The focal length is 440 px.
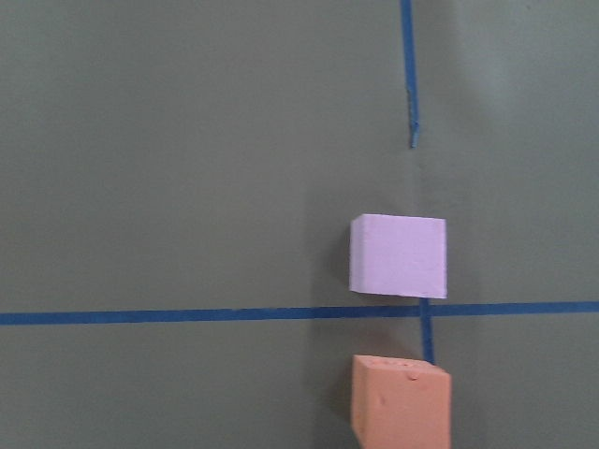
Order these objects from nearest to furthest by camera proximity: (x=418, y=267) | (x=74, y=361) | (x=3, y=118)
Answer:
(x=418, y=267), (x=74, y=361), (x=3, y=118)

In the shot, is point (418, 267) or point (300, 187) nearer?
point (418, 267)

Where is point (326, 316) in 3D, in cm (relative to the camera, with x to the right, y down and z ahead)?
(2.3, 8.0, 39.0)

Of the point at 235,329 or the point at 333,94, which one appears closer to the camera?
the point at 235,329

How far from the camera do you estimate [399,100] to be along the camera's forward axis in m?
0.416

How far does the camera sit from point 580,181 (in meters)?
0.408

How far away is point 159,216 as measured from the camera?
0.401 metres

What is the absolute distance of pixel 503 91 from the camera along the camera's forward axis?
41.8 centimetres

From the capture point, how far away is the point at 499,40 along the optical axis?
42.4cm

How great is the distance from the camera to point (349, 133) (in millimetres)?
412

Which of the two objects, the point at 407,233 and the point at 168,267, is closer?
the point at 407,233

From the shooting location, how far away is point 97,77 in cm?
41.5

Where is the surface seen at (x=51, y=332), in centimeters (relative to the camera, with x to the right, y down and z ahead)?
(-22.1, 9.4, 38.6)

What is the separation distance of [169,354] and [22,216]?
0.610ft

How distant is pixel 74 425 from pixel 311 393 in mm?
208

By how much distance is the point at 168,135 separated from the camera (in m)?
0.410

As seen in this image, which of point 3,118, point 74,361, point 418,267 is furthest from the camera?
point 3,118

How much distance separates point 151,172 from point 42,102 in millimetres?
126

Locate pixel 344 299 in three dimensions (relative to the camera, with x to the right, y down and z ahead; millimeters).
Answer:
(41, 66, 393)

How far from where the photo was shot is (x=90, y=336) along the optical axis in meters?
0.387

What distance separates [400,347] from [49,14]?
46.0cm

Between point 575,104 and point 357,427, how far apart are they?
360 mm

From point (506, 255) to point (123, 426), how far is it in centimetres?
37.4
